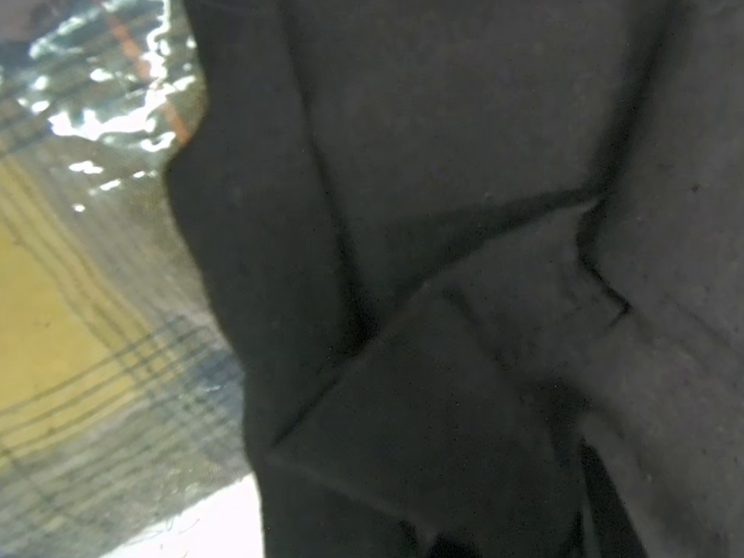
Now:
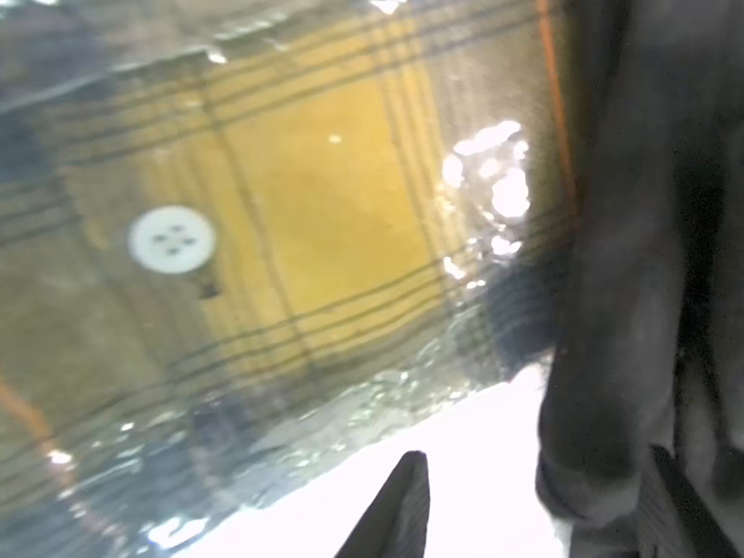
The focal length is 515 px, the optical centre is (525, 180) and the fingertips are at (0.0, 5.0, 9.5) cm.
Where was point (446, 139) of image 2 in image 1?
[75, 231]
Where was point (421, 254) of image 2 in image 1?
[94, 349]
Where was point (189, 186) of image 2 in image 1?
out of view
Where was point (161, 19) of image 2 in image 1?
out of view
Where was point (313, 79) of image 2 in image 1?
out of view
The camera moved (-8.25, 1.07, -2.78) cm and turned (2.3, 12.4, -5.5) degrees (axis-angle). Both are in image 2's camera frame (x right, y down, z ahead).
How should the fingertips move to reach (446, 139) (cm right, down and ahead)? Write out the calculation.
In image 1: (75, 231)
Lens distortion: small
Without the rotation = (75, 231) rotated by (-2.3, -12.4, 5.5) degrees = (-180, 207)
Disparity in x = -180 - 446 = -626 px
Pixels from centre = -180 - 525 = -705 px
Depth = (focal length * move right - pixels from centre * move ahead) / disparity = (515 * (-8.25) - (-705) * (-2.78)) / (-626) = (-4248.75 - 1959.9) / (-626) = -6208.65 / (-626) = 9.9 cm
Right of the camera = (x - centre x) * depth / focal length = (446 - 525) * 9.9 / 515 = -1.5 cm
Down from the camera = (y - centre y) * depth / focal length = (139 - 180) * 9.9 / 515 = -0.8 cm
From the fingertips = (right, down, depth) - fingertips = (-1.5, -0.8, 9.9) - (0.0, 5.0, 9.5) = (-1.5, -5.8, 0.4) cm
Between the fingers? no
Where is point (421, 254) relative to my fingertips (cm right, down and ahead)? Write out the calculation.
In image 1: (94, 349)
Lens distortion: small
Without the rotation = (94, 349) rotated by (-2.3, -12.4, 5.5) degrees = (-173, 360)
Disparity in x = -173 - 421 = -594 px
Pixels from centre = -173 - 525 = -698 px
Depth = (focal length * move right - pixels from centre * move ahead) / disparity = (515 * (-8.25) - (-698) * (-2.78)) / (-594) = (-4248.75 - 1940.44) / (-594) = -6189.19 / (-594) = 10.4 cm
Right of the camera = (x - centre x) * depth / focal length = (421 - 525) * 10.4 / 515 = -2.1 cm
Down from the camera = (y - centre y) * depth / focal length = (254 - 180) * 10.4 / 515 = 1.5 cm
From the fingertips = (right, down, depth) - fingertips = (-2.1, 1.5, 10.4) - (0.0, 5.0, 9.5) = (-2.1, -3.5, 0.9) cm
Between the fingers? no
